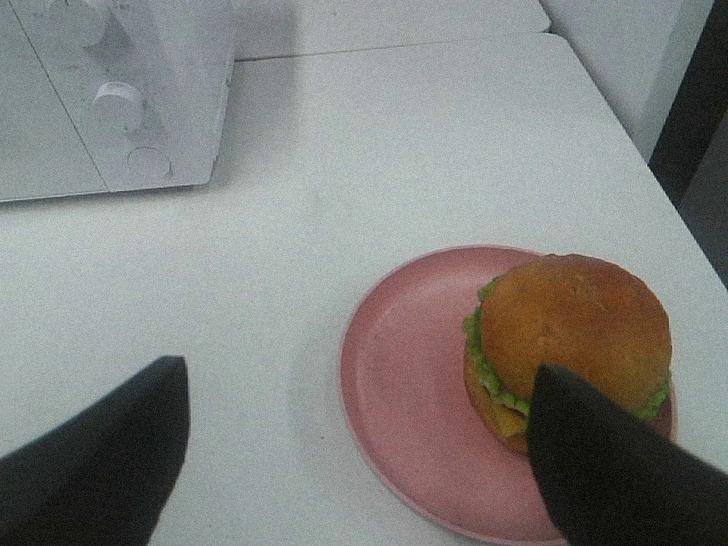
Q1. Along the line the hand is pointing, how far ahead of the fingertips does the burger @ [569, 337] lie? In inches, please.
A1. 5.6

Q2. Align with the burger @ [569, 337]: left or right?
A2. right

